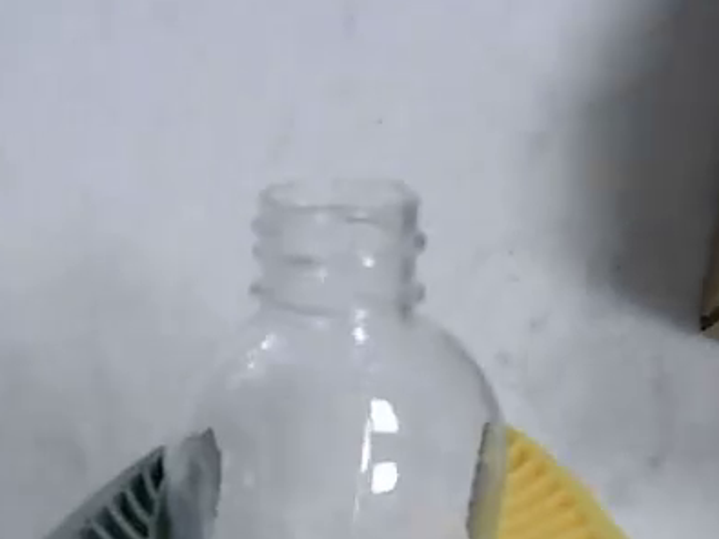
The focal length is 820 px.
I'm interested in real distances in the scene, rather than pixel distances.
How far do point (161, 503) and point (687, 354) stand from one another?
128mm

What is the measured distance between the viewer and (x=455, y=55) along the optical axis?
230 mm

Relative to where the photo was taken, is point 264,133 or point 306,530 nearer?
point 306,530

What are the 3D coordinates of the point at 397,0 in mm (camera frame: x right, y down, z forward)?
(11, -76, 238)

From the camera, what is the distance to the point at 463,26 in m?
0.234

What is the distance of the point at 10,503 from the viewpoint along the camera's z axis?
0.615 feet

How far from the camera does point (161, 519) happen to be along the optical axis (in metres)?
0.133

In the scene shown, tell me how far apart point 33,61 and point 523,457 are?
0.177 m

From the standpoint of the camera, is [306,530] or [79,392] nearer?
[306,530]

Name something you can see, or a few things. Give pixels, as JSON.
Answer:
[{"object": "clear uncapped bottle", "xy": [343, 325]}]

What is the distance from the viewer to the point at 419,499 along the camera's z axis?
0.122 meters

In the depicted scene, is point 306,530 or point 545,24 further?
point 545,24

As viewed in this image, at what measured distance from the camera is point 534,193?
21.5 centimetres

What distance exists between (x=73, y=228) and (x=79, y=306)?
0.074ft

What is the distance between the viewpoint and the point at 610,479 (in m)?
0.188

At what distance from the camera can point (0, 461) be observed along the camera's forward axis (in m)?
0.191

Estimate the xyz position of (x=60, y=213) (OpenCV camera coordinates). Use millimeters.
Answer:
(-80, -15, 216)
